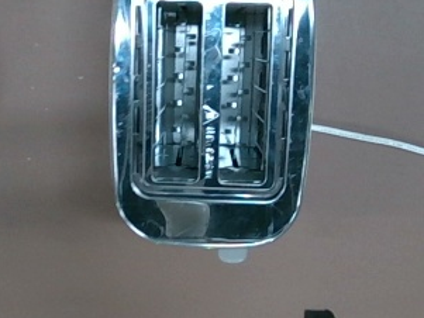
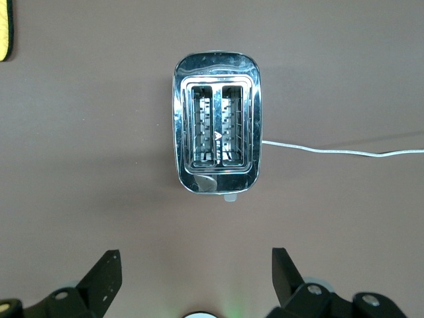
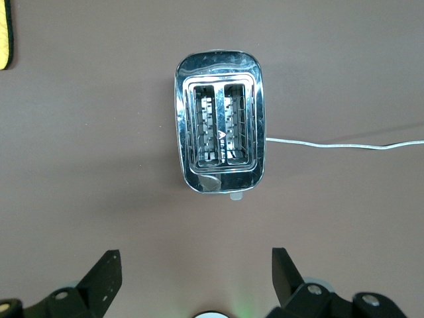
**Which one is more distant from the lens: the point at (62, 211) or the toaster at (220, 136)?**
point at (62, 211)

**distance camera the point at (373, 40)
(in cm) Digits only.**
59

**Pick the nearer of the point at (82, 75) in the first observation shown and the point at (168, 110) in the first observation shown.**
point at (168, 110) in the first observation shown

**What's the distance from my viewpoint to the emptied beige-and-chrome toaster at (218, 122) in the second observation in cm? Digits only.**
45

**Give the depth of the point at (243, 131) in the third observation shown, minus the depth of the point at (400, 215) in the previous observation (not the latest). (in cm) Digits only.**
-17

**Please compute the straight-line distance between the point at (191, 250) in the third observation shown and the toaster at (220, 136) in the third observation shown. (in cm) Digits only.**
37

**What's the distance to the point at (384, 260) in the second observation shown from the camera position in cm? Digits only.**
70

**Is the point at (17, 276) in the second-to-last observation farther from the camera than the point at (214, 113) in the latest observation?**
yes

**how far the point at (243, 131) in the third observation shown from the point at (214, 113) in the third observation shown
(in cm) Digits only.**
7

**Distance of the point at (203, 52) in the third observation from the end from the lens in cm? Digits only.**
42

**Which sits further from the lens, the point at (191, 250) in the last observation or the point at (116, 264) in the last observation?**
point at (191, 250) in the last observation

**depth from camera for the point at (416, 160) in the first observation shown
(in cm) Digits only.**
61

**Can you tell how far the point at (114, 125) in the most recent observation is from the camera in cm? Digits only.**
62

